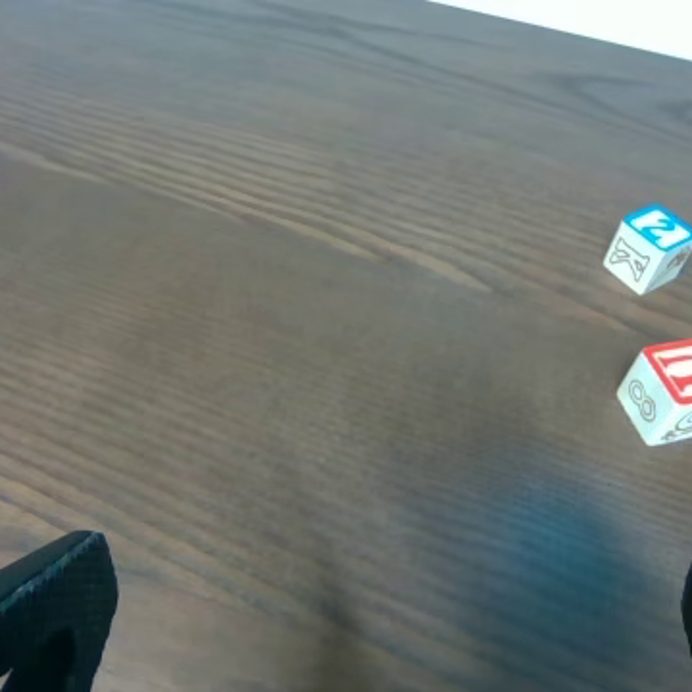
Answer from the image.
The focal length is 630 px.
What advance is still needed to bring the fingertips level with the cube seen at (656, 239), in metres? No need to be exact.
approx. 0.23 m
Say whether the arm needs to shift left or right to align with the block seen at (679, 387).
right
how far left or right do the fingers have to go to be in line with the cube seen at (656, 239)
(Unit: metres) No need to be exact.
right 0.13 m
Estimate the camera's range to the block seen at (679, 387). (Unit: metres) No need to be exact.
approx. 0.25 m
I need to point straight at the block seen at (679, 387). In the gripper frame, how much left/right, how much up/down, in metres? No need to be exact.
right 0.11 m, down 0.05 m
